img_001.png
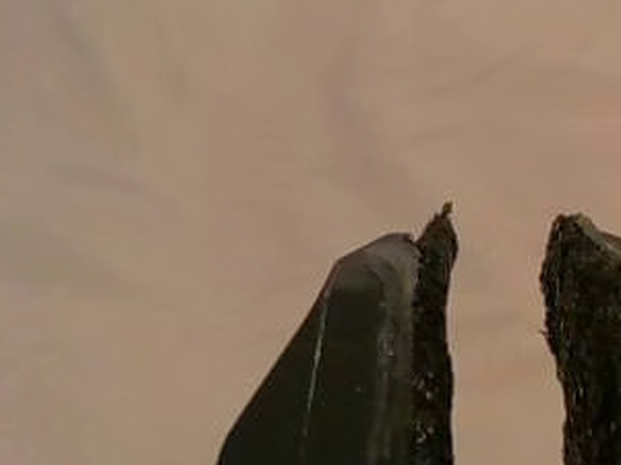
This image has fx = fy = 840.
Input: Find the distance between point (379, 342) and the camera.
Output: 7.3 centimeters.
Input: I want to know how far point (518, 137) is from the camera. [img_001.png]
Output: 44.1 centimeters.
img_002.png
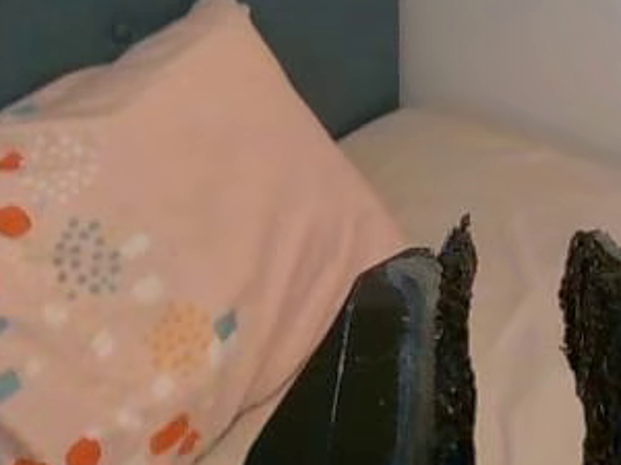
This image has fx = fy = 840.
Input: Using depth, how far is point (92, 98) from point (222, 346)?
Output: 23.6 centimeters.
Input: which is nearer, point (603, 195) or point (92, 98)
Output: Point (92, 98).
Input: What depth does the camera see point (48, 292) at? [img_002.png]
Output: 64.0 centimeters.
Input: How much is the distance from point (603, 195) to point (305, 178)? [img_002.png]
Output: 40.5 centimeters.
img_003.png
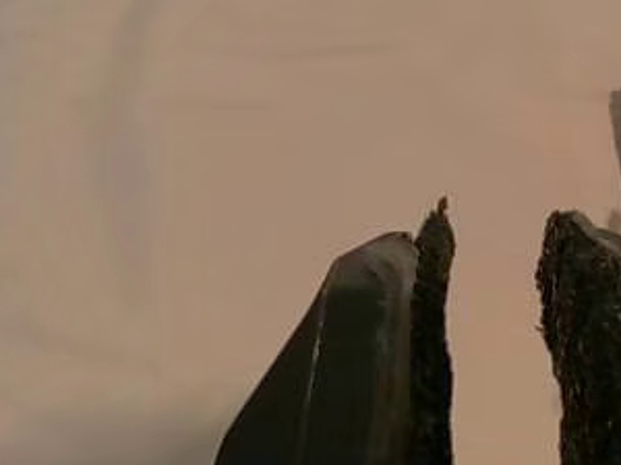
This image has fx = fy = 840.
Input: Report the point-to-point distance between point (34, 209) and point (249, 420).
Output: 29.9 centimeters.
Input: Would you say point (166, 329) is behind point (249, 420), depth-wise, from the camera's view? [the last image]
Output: Yes.
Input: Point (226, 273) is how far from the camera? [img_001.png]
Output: 41.6 centimeters.
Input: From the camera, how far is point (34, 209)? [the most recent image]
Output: 35.0 centimeters.
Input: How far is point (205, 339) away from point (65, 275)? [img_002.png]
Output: 12.5 centimeters.
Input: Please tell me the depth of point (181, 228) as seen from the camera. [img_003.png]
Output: 34.4 centimeters.
